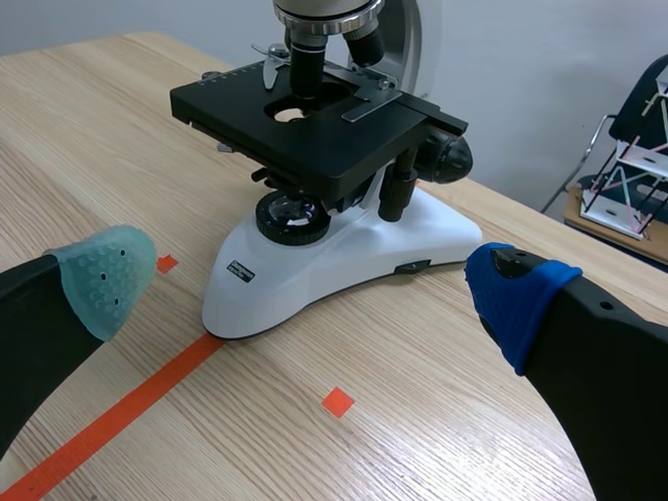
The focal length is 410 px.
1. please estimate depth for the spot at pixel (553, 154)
143.1 centimeters.
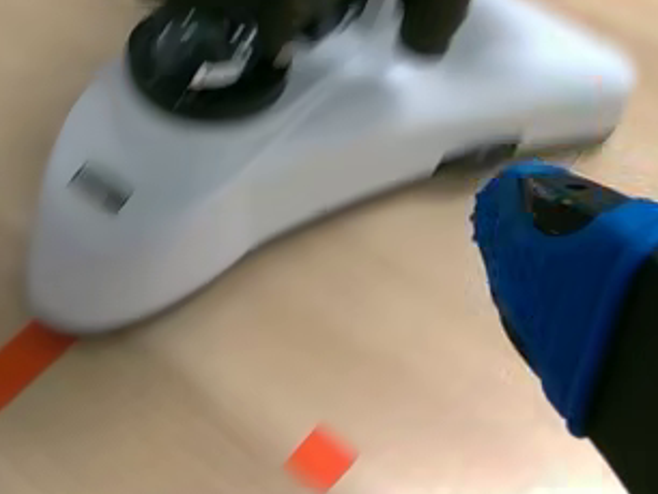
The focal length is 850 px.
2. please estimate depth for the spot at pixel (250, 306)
35.8 centimeters.
